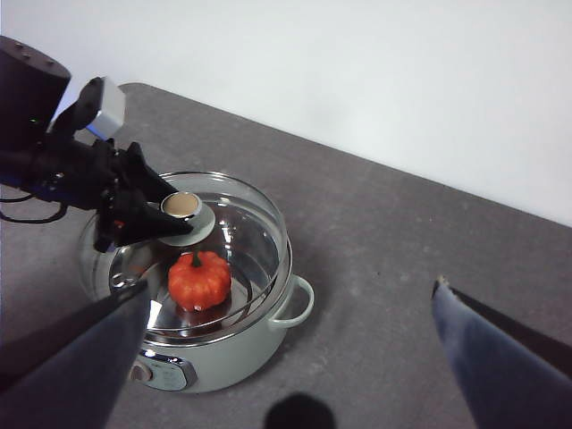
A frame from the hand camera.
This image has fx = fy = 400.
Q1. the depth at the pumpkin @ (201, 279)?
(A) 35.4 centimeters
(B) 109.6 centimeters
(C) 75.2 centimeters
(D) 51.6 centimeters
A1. (D) 51.6 centimeters

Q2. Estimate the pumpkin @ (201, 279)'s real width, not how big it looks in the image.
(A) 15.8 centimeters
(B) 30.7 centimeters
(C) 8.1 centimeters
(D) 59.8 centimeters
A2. (C) 8.1 centimeters

